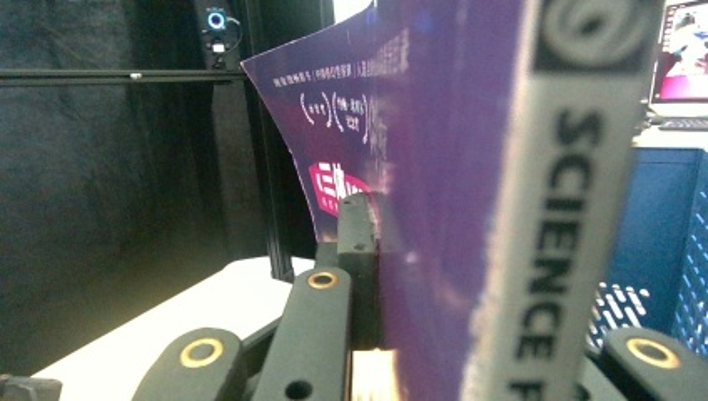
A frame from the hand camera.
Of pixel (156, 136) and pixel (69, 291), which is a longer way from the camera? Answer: Pixel (156, 136).
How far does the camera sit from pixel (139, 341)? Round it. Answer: 55 centimeters.
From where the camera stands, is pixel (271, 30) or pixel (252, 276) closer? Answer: Pixel (252, 276).
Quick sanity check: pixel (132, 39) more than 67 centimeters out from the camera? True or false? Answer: True.
